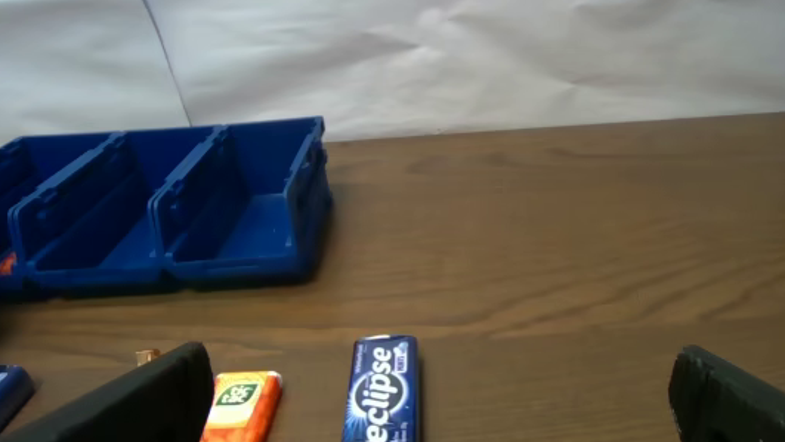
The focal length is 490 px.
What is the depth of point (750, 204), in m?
0.451
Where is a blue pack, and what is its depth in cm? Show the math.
Position in the image: (380, 429)
Endpoints: (348, 396), (419, 396)
Size in pixels = 419 - 348 = 71 px
Real size ≈ 3.9 cm
Depth = focal length × real size / size in pixels = 490 × 3.9 / 71 = 26.9 cm
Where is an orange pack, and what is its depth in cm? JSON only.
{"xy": [249, 391], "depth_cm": 27.8}
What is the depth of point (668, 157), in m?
0.545
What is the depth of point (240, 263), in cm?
35.9
